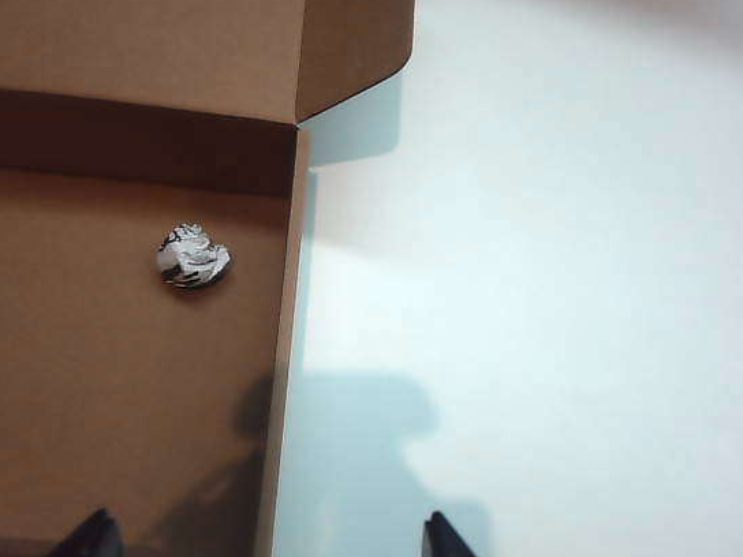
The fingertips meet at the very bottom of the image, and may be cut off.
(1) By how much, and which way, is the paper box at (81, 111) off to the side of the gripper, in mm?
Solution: Maybe 106 mm to the left.
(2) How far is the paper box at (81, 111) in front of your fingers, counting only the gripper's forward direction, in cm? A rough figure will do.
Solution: The paper box at (81, 111): 21 cm.
